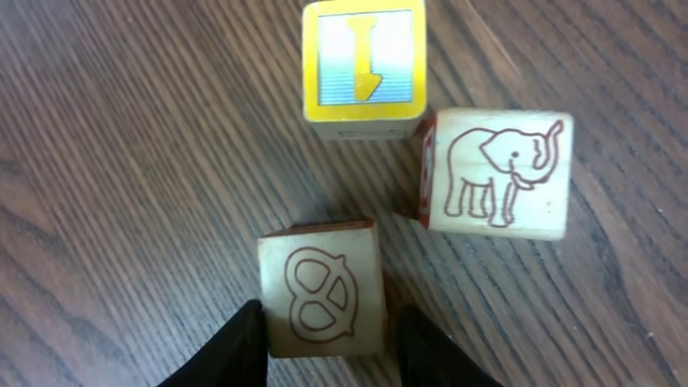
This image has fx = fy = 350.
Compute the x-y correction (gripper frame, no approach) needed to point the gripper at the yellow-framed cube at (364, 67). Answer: 0.6 centimetres to the right / 6.4 centimetres up
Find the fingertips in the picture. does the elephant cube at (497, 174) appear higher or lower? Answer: higher
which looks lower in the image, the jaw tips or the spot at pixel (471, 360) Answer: the spot at pixel (471, 360)
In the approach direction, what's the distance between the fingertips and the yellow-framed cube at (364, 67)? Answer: 1.7 centimetres
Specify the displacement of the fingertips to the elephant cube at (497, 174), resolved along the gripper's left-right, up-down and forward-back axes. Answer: 3.6 centimetres to the right / 4.2 centimetres up / 0.2 centimetres forward
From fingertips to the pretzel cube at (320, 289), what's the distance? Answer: 1.7 centimetres
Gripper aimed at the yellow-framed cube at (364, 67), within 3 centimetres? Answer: no
